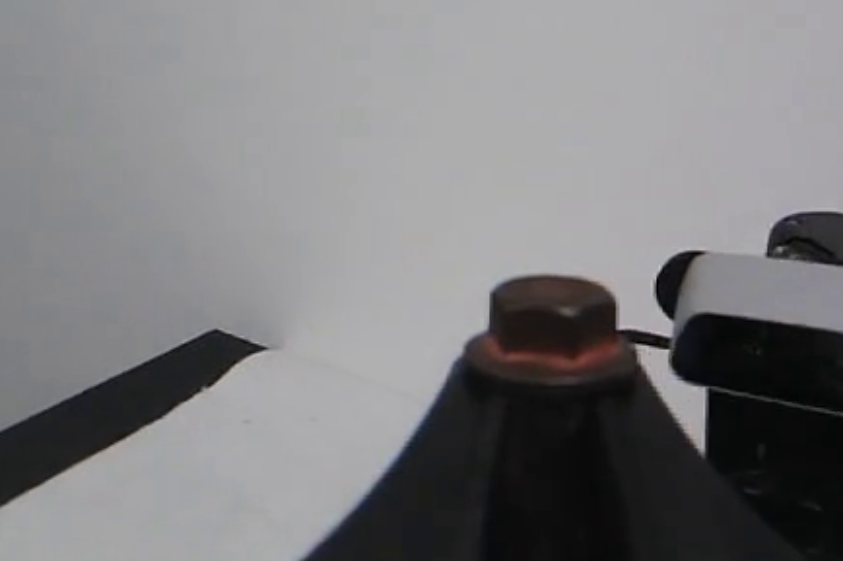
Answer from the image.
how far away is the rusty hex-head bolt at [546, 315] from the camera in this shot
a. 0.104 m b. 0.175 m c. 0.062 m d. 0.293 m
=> a
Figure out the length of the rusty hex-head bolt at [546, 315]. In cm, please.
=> 1.4 cm
